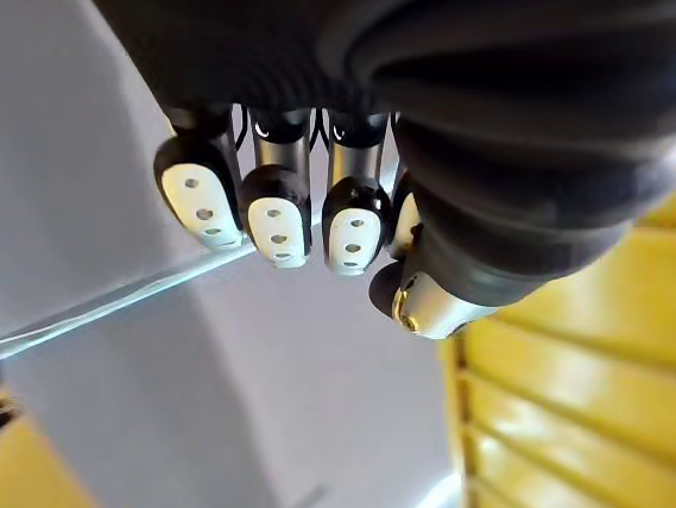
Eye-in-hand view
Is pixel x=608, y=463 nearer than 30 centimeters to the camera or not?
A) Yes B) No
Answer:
A
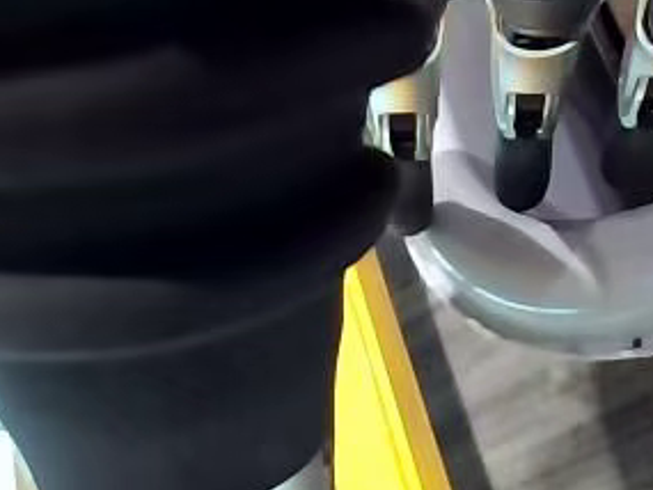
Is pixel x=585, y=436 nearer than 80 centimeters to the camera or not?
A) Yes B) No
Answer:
A
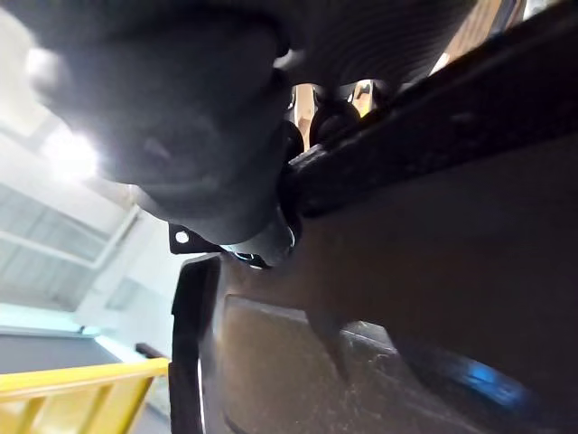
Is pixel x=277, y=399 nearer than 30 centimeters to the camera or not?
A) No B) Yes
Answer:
B
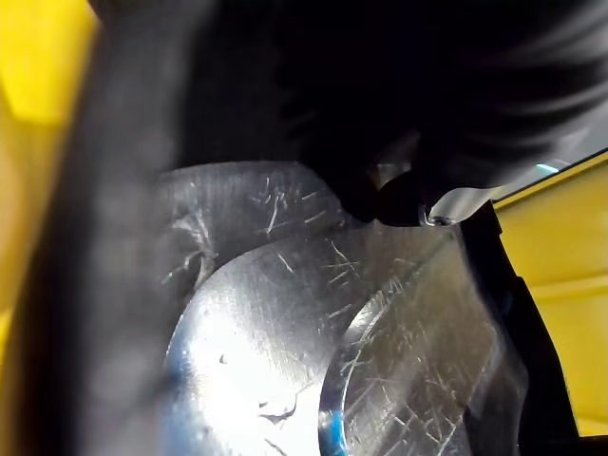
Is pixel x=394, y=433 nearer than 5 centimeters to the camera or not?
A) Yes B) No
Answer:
B
